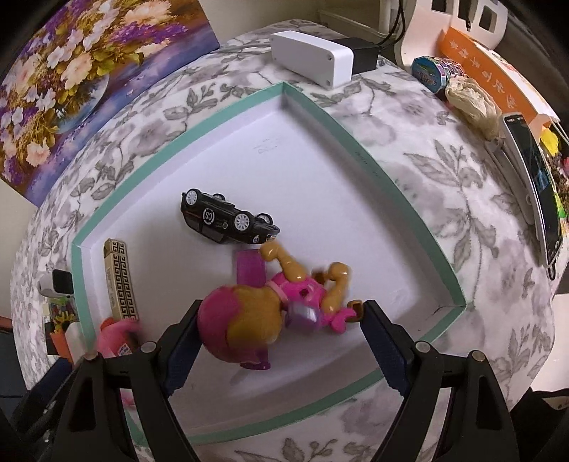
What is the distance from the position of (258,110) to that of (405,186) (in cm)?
14.7

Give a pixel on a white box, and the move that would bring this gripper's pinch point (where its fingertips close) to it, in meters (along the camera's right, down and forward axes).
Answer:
(309,57), offset (0.027, -0.234, 0.037)

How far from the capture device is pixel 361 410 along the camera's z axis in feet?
0.37

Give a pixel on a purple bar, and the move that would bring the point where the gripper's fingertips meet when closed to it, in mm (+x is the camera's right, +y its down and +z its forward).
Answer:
[251,267], offset (-22, -22, 10)

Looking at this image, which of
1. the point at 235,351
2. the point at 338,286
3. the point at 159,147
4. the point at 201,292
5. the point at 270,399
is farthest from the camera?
the point at 159,147

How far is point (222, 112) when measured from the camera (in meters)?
0.16

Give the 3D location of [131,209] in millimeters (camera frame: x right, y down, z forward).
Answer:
(-159, -36, 186)

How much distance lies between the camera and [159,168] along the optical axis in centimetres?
17.4

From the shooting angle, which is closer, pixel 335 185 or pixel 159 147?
pixel 335 185

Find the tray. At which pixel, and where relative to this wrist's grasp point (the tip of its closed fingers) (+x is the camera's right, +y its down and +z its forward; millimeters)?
(391, 185), offset (67, -74, -6)

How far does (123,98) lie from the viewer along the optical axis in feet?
0.83

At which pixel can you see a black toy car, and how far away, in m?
(228,220), 0.127 m

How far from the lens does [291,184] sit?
0.530 ft

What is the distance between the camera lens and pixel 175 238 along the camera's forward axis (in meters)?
0.17

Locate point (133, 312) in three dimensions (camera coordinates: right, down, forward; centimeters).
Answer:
(-13.1, 6.0, 15.0)

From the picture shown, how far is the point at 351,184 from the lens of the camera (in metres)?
0.15

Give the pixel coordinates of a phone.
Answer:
(537, 185)

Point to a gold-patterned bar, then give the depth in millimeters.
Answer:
(119, 281), 150 millimeters

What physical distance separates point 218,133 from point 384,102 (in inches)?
6.76

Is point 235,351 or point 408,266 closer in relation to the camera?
point 235,351

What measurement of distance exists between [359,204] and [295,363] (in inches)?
4.70

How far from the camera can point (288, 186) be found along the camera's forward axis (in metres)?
0.16

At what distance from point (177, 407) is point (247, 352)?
0.13 m
